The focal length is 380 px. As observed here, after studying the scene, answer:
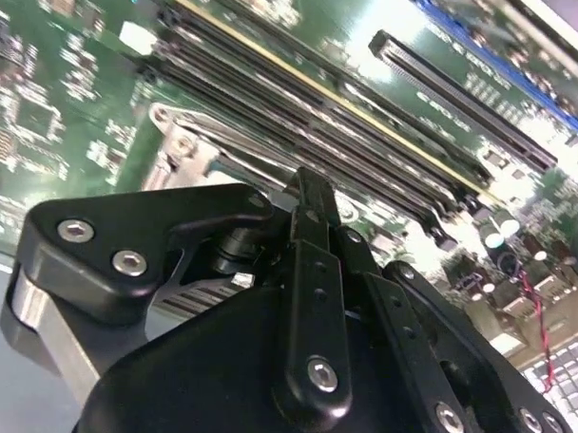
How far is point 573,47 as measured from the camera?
0.238 feet

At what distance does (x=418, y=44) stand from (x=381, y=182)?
0.195 ft

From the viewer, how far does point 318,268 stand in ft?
0.30

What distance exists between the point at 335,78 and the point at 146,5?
70 millimetres

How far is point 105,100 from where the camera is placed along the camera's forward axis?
0.497ft

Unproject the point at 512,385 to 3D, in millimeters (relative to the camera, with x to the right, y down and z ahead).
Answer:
(52, 39, 87)

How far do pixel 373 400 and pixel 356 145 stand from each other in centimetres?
11.1

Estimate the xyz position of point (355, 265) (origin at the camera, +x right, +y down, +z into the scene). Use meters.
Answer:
(0.019, 0.014, 0.109)

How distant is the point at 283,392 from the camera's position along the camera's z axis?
0.200ft

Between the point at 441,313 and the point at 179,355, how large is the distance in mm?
76

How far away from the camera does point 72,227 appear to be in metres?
0.07

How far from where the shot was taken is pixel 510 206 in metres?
0.18

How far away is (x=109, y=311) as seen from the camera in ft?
0.22

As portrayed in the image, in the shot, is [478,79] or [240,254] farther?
[478,79]

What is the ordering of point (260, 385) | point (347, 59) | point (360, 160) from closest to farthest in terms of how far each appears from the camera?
1. point (260, 385)
2. point (347, 59)
3. point (360, 160)

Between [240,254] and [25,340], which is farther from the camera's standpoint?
[240,254]

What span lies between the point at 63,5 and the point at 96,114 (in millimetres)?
41

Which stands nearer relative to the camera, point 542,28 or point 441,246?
point 542,28

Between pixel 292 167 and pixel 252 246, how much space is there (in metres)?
0.07

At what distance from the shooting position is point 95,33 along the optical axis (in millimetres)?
137

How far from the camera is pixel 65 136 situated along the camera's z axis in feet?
0.53

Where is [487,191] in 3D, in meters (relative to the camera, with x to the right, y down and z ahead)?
(0.081, -0.010, 0.154)

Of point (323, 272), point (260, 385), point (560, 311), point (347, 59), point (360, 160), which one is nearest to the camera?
point (260, 385)
